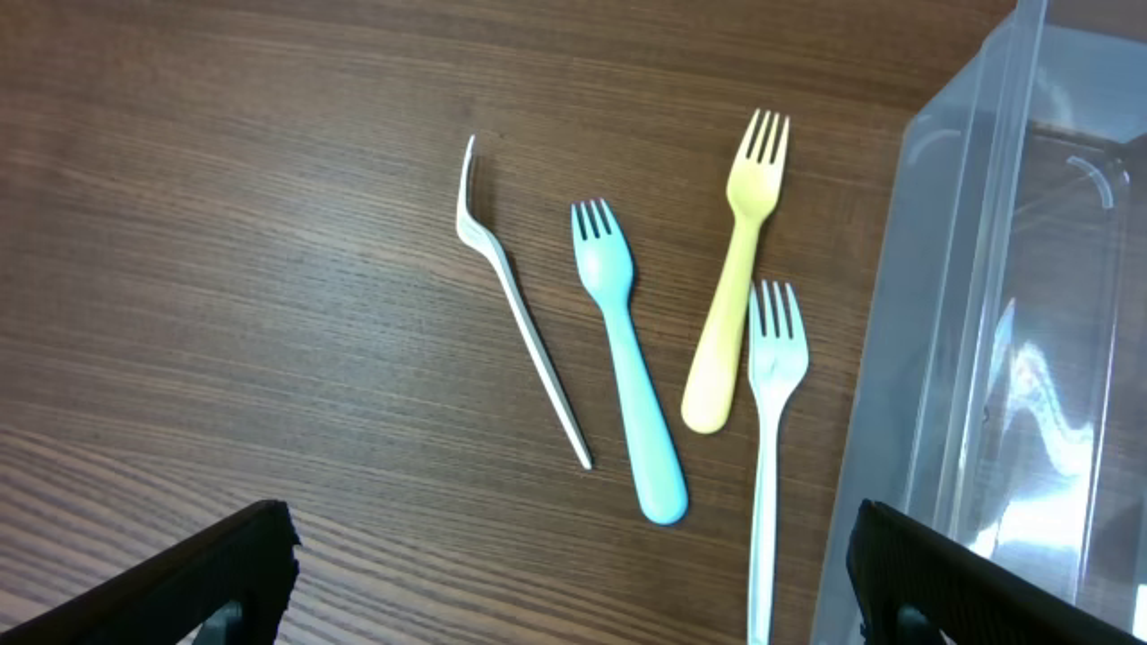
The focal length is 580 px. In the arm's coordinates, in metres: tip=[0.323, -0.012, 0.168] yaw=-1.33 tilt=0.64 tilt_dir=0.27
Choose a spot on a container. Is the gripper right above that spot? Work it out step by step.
Container: at (997, 429)
Spot straight below the gripper: (579, 467)
Gap right in the image ≈ 0.195 m
Gap up in the image ≈ 0.019 m
Image right, in the arm's axes = (cos(yaw), sin(yaw)) = (cos(-1.33), sin(-1.33)) = (0.238, -0.971)
Image up, in the arm's axes = (-sin(yaw), cos(yaw)) = (0.971, 0.238)
Move = gap right · image right + gap up · image up = 0.195 · (0.238, -0.971) + 0.019 · (0.971, 0.238) = (0.065, -0.185) m
New position = tip + move = (0.323, -0.012) + (0.065, -0.185) = (0.388, -0.197) m
Length of the move = √(0.065² + (-0.185)²) = 0.196 m
Lined up (within 0.02 m)? 0.196 ≥ 0.02, so no
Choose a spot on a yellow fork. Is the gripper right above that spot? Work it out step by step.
Yellow fork: at (758, 163)
Spot straight below the gripper: (579, 467)
Gap right in the image ≈ 0.088 m
Gap up in the image ≈ 0.147 m
Image right, in the arm's axes = (cos(yaw), sin(yaw)) = (cos(-1.33), sin(-1.33)) = (0.238, -0.971)
Image up, in the arm's axes = (-sin(yaw), cos(yaw)) = (0.971, 0.238)
Move = gap right · image right + gap up · image up = 0.088 · (0.238, -0.971) + 0.147 · (0.971, 0.238) = (0.164, -0.050) m
New position = tip + move = (0.323, -0.012) + (0.164, -0.050) = (0.487, -0.062) m
Length of the move = √(0.164² + (-0.050)²) = 0.171 m
Lined up (within 0.02 m)? 0.171 ≥ 0.02, so no
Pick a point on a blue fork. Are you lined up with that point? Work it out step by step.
Blue fork: at (599, 240)
Spot straight below the gripper: (579, 467)
Gap right in the image ≈ 0.008 m
Gap up in the image ≈ 0.105 m
Image right, in the arm's axes = (cos(yaw), sin(yaw)) = (cos(-1.33), sin(-1.33)) = (0.238, -0.971)
Image up, in the arm's axes = (-sin(yaw), cos(yaw)) = (0.971, 0.238)
Move = gap right · image right + gap up · image up = 0.008 · (0.238, -0.971) + 0.105 · (0.971, 0.238) = (0.104, 0.017) m
New position = tip + move = (0.323, -0.012) + (0.104, 0.017) = (0.427, 0.005) m
Length of the move = √(0.104² + 0.017²) = 0.105 m
Lined up (within 0.02 m)? 0.105 ≥ 0.02, so no
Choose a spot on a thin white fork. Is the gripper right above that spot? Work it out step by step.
Thin white fork: at (778, 346)
Spot straight below the gripper: (579, 467)
Gap right in the image ≈ 0.091 m
Gap up in the image ≈ 0.055 m
Image right, in the arm's axes = (cos(yaw), sin(yaw)) = (cos(-1.33), sin(-1.33)) = (0.238, -0.971)
Image up, in the arm's axes = (-sin(yaw), cos(yaw)) = (0.971, 0.238)
Move = gap right · image right + gap up · image up = 0.091 · (0.238, -0.971) + 0.055 · (0.971, 0.238) = (0.075, -0.075) m
New position = tip + move = (0.323, -0.012) + (0.075, -0.075) = (0.398, -0.087) m
Length of the move = √(0.075² + (-0.075)²) = 0.106 m
Lined up (within 0.02 m)? 0.106 ≥ 0.02, so no
